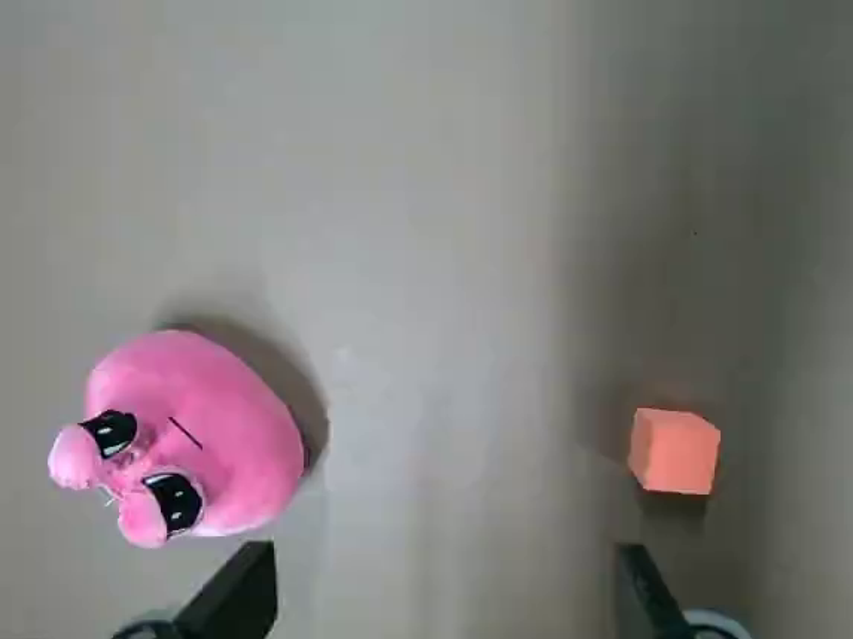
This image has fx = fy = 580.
Someone sees this photo reflected in a mirror. Which half, left or right, should they look at to find the pink plush?
right

With pixel columns counted from the left edge, is the centre column minus the pink plush's column positive or negative?
positive

